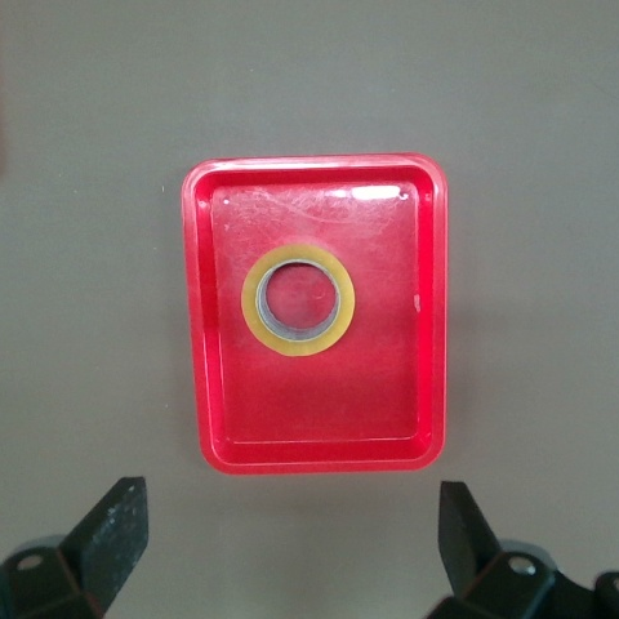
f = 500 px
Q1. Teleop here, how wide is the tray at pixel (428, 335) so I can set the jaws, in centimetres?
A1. 27 cm

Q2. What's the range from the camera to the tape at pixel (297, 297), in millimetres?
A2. 541 mm

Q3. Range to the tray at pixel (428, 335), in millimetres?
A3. 533 mm

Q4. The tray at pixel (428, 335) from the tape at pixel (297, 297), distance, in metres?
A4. 0.15 m

